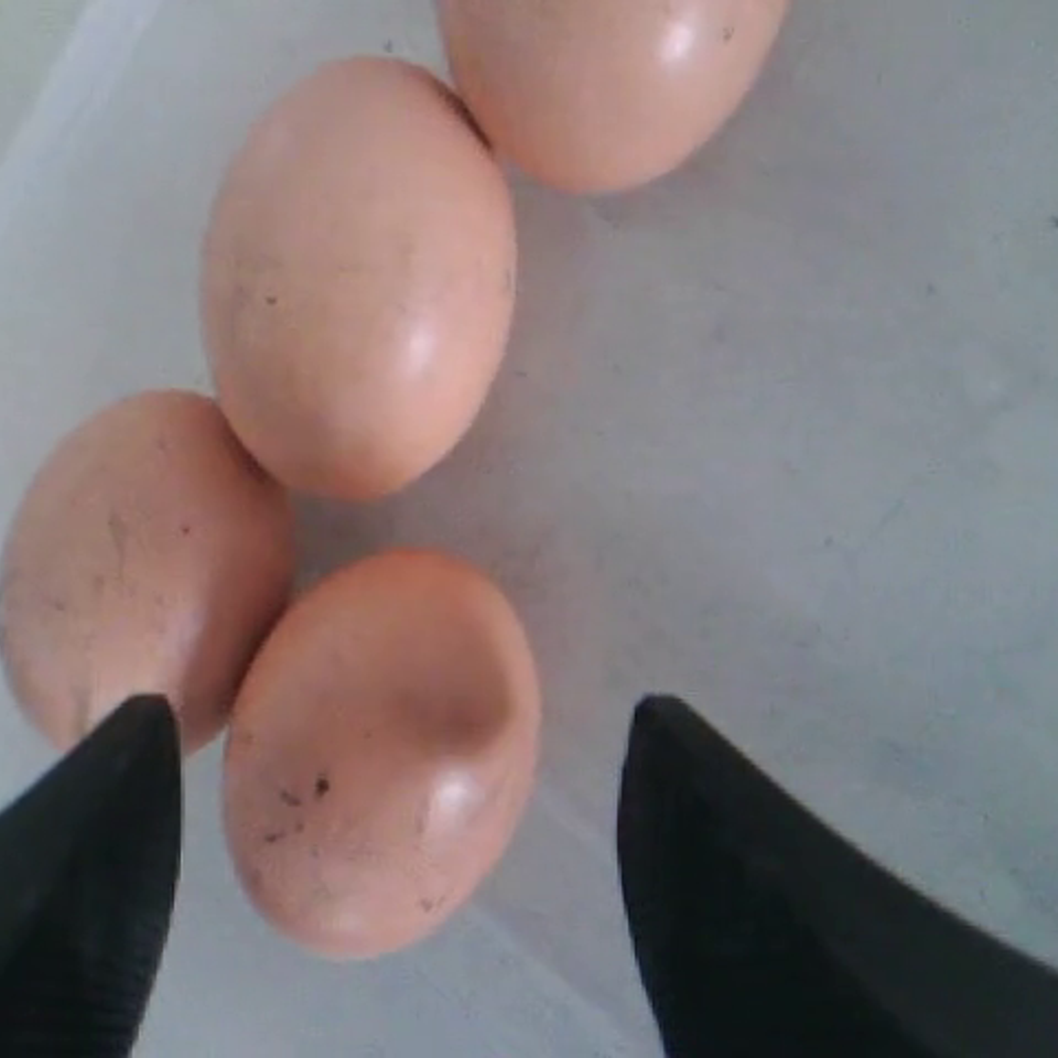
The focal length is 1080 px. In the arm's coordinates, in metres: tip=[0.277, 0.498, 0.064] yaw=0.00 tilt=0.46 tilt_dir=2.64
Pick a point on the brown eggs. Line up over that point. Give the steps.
Brown eggs: pixel (380, 748)
Going straight down, the gripper lands at: (442, 735)
Offset right in the image ~ -0.007 m
Offset up in the image ~ -0.002 m
Image right, in the arm's axes = (cos(yaw), sin(yaw)) = (cos(0.00), sin(0.00)) = (1.000, 0.000)
Image up, in the arm's axes = (-sin(yaw), cos(yaw)) = (0.000, 1.000)
Move = offset right * image right + offset up * image up = -0.007 * (1.000, 0.000) + (-0.002) * (0.000, 1.000) = (-0.007, -0.002) m
New position = tip + move = (0.277, 0.498) + (-0.007, -0.002) = (0.270, 0.496) m
Length of the move = sqrt((-0.007)**2 + (-0.002)**2) = 0.007 m
Lined up before moving (within 0.02 m)? 0.007 < 0.02, so yes
